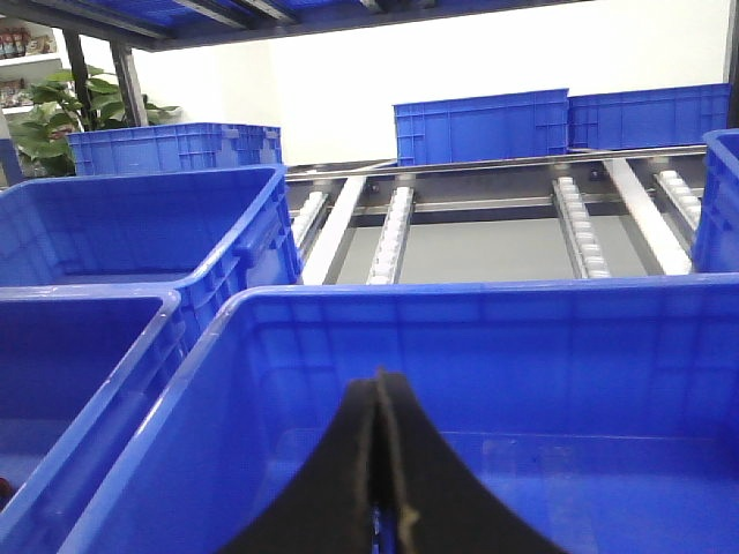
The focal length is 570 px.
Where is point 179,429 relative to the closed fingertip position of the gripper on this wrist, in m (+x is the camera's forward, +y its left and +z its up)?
(0.266, 0.128, -0.079)

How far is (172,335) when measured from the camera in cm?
48.5

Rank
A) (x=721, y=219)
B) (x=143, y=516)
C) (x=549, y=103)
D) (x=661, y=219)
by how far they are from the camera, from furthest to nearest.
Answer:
(x=549, y=103) > (x=661, y=219) > (x=721, y=219) > (x=143, y=516)

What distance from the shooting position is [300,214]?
42.04 inches

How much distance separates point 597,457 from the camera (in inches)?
19.34

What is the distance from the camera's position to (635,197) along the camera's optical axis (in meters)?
0.918

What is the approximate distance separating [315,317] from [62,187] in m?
0.571

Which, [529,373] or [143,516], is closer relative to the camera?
[143,516]

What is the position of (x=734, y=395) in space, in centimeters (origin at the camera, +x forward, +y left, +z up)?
(46.0, -29.6, -10.6)

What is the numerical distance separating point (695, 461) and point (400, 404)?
0.481 m

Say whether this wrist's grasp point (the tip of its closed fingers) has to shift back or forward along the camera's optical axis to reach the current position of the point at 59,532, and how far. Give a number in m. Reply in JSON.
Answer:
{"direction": "forward", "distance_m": 0.226}

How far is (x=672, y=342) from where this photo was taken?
0.449m

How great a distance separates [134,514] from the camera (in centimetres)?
33.2

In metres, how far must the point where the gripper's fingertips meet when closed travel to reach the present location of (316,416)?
0.452

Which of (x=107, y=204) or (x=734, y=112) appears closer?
(x=107, y=204)

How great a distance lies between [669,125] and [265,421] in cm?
158.2

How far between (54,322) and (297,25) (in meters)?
1.723

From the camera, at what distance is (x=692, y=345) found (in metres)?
0.448

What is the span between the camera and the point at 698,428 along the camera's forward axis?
487 mm

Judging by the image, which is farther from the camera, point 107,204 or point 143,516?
point 107,204

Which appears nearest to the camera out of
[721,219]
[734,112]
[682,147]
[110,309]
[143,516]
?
[143,516]

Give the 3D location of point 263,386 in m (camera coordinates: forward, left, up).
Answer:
(0.521, 0.093, -0.112)

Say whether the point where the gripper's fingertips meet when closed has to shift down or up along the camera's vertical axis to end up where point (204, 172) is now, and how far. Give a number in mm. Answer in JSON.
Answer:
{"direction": "up", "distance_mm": 161}

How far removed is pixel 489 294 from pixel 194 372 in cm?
23.1

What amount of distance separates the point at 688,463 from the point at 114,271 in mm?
812

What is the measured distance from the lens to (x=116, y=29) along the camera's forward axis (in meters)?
1.871

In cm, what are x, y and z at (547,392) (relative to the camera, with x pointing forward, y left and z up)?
(49.2, -15.7, -11.1)
